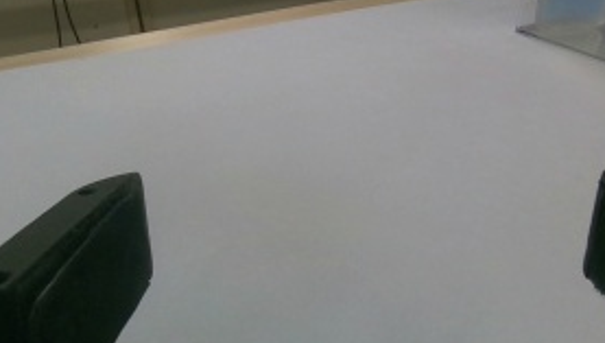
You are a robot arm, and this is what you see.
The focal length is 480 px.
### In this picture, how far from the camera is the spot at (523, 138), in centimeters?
28 centimeters

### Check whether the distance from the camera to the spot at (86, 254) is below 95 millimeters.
Yes

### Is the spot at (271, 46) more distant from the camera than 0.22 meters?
Yes

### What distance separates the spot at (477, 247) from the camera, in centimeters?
21 centimeters

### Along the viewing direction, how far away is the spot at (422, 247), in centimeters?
21 centimeters

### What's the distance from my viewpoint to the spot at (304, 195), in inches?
9 inches

